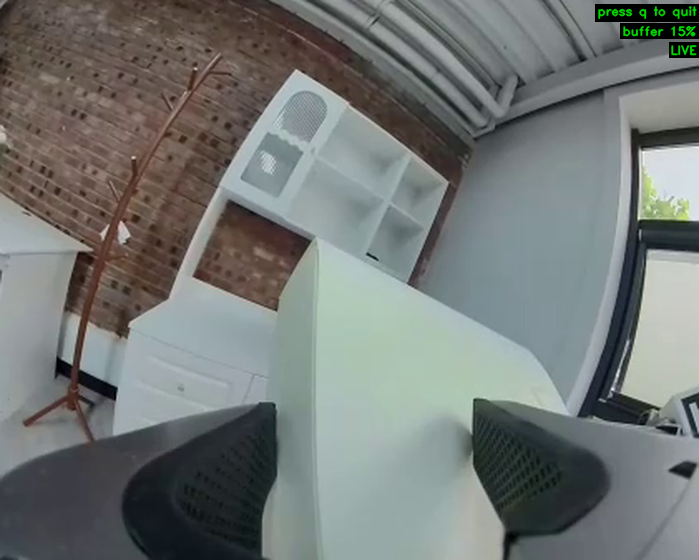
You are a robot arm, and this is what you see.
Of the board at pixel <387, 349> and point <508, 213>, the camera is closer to the board at pixel <387, 349>.
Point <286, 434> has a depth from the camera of 78 mm.
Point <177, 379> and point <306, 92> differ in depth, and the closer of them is point <177, 379>.
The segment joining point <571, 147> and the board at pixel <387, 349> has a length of 1704 mm.
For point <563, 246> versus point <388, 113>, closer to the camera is point <563, 246>.
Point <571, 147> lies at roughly 999 mm from the camera.
